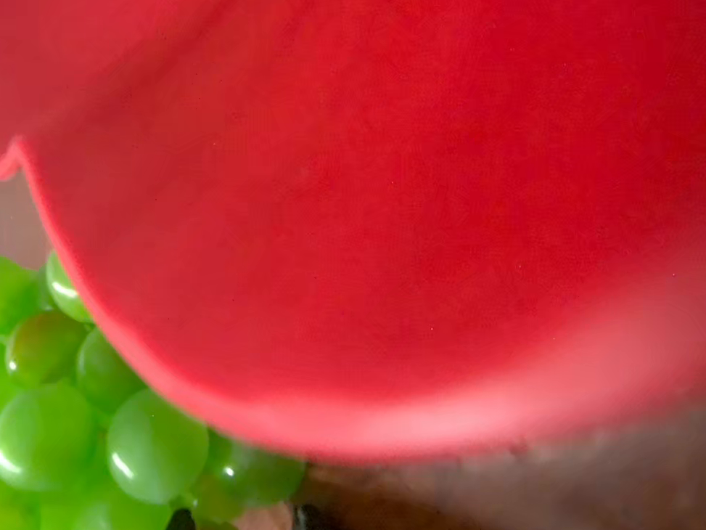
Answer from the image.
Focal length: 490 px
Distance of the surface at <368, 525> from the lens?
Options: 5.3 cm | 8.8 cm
8.8 cm
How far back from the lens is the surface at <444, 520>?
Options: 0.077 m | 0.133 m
0.077 m
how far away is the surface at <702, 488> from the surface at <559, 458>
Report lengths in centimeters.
1.3 cm.
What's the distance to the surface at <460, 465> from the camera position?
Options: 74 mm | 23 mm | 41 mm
74 mm
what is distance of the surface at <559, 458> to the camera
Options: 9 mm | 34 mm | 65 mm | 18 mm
65 mm
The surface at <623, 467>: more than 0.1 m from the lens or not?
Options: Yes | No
No
